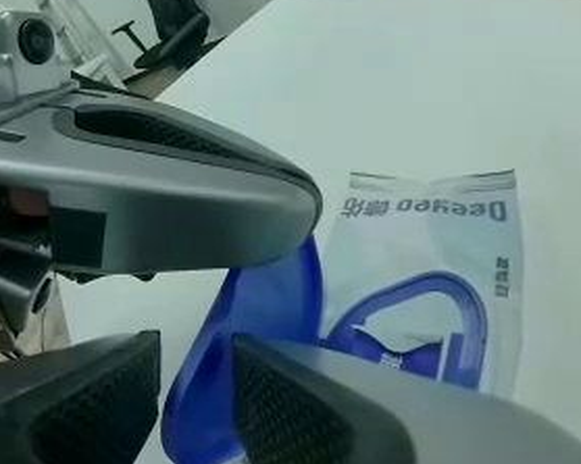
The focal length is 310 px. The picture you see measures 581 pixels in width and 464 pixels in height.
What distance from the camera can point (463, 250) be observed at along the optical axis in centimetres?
16.2

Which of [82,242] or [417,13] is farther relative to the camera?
[417,13]

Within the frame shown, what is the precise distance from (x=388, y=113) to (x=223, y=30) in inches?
104.27

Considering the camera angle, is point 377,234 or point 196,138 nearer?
point 196,138

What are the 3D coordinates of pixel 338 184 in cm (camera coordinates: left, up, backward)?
(-3.6, 3.4, -23.4)

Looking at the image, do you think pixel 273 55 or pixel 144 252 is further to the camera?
pixel 273 55

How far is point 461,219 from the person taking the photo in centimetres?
17.5

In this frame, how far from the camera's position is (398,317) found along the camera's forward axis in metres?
0.15

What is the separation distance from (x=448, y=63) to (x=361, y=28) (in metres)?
0.14

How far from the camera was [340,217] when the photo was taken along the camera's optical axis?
20.9 centimetres

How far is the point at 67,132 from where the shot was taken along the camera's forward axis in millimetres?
85

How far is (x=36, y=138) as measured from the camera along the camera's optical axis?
0.08 m

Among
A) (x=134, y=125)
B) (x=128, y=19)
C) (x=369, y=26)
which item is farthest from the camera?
(x=128, y=19)

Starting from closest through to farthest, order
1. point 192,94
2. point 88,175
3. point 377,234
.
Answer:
1. point 88,175
2. point 377,234
3. point 192,94

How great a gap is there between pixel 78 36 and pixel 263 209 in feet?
11.32

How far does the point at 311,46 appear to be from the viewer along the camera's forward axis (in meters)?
0.36

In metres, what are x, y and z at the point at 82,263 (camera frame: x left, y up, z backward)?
(0.066, -0.012, -0.088)

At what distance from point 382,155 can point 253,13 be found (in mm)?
2547

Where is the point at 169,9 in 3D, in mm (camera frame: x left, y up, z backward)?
(776, 1572, -1743)

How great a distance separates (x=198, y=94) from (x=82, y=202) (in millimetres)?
381

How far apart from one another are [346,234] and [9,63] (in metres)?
0.20

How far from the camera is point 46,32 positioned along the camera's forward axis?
0.287 ft

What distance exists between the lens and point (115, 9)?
2129 millimetres
